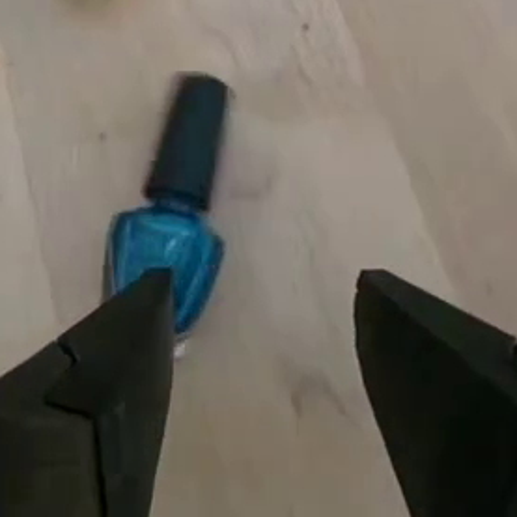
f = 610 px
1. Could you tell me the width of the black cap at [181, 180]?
1.4 centimetres
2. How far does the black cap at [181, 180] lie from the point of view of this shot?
14.0 centimetres
